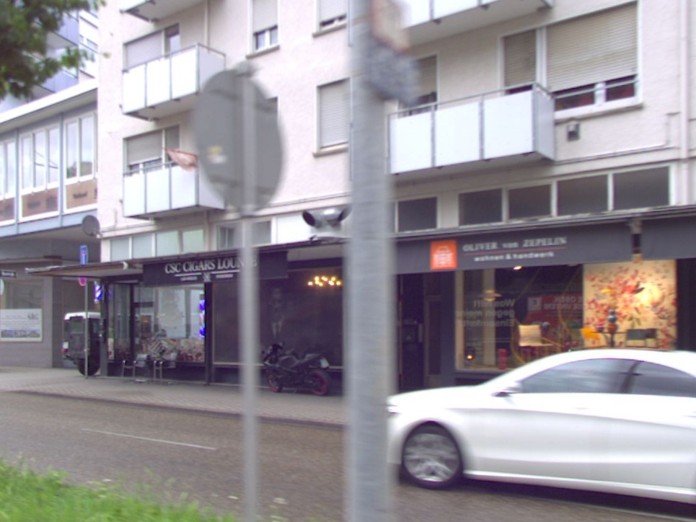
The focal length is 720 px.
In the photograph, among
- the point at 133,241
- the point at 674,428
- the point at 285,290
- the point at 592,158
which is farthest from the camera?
the point at 133,241

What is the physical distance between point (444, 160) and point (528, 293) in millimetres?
5505

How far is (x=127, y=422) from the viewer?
12767 millimetres

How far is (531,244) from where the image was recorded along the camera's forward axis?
38.3 ft

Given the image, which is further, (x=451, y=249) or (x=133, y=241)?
(x=133, y=241)

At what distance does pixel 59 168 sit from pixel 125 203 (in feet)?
21.2

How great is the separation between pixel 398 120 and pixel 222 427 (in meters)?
10.3

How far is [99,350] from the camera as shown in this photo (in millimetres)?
22358

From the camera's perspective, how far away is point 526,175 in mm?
14144

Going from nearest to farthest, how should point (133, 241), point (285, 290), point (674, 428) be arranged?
point (674, 428) → point (285, 290) → point (133, 241)

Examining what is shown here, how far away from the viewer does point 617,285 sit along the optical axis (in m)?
14.8

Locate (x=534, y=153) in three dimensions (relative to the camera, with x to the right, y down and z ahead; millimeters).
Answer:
(3323, -1844, 13203)

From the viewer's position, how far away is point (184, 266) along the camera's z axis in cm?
1637

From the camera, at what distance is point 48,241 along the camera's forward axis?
2757 cm

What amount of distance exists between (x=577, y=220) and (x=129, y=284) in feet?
47.5

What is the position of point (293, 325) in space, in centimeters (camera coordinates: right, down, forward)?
(-132, 152, 1731)

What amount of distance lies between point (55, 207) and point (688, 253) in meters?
20.9

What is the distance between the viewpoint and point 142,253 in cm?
2093

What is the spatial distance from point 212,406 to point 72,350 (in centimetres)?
989

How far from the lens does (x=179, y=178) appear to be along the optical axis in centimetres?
1838

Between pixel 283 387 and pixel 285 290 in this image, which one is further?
pixel 285 290

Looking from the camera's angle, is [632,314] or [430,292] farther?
[430,292]

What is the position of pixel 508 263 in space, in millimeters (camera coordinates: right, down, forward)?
(2593, 49, 11831)
